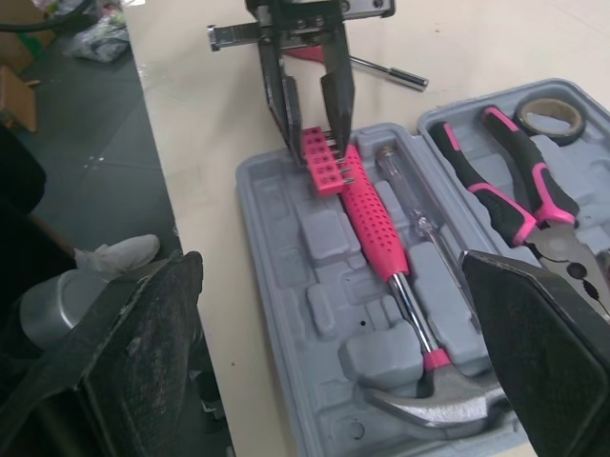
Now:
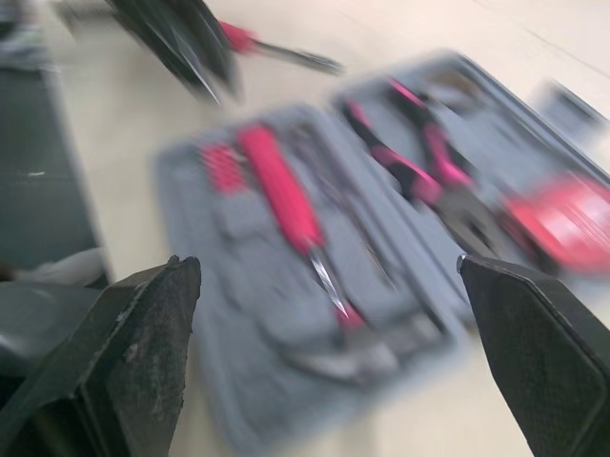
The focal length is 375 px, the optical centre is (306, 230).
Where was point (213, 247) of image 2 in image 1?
[295, 266]
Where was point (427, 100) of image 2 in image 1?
[524, 127]
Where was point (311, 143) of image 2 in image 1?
[398, 165]
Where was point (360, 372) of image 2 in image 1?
[451, 423]
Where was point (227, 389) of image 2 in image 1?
[308, 422]
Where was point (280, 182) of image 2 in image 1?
[367, 205]
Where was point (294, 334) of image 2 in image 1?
[378, 370]
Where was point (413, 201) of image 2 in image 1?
[508, 238]
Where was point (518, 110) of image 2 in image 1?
out of view
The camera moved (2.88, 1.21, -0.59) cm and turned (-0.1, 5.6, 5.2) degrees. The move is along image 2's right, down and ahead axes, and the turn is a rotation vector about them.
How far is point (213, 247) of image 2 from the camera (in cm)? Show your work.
In image 1: (295, 266)
Lens distortion: small
With the camera's turn undone = (295, 266) rotated by (0.1, -5.6, -5.2) degrees = (261, 268)
Parallax in x = 261 - 213 = 48 px
Pixels from centre = 261 - 306 = -45 px
Depth = (focal length * move right - pixels from centre * move ahead) / parallax = (375 * 2.88 - (-45) * (-0.59)) / 48 = (1080 - 26.55) / 48 = 1053.45 / 48 = 21.9 cm
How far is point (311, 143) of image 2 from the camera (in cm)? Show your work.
In image 1: (398, 165)
Lens distortion: small
With the camera's turn undone = (398, 165) rotated by (0.1, -5.6, -5.2) degrees = (354, 159)
Parallax in x = 354 - 311 = 43 px
Pixels from centre = 354 - 306 = 48 px
Depth = (focal length * move right - pixels from centre * move ahead) / parallax = (375 * 2.88 - 48 * (-0.59)) / 43 = (1080 - (-28.32)) / 43 = 1108.32 / 43 = 25.8 cm
